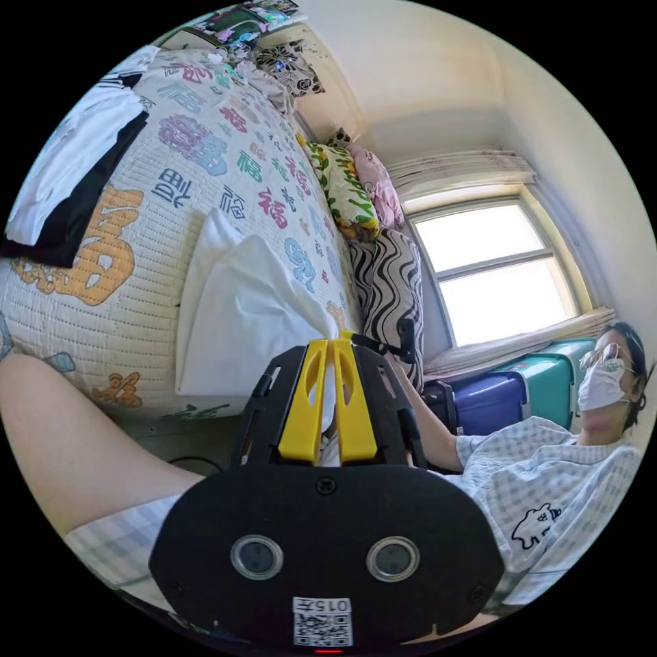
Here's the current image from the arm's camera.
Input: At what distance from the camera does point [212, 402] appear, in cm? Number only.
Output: 20.1
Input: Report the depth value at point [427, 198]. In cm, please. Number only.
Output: 139.2
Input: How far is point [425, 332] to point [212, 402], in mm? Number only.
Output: 1193
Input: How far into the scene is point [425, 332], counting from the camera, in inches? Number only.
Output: 44.7
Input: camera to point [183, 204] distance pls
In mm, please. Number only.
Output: 170
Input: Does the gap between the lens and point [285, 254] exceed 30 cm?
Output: yes
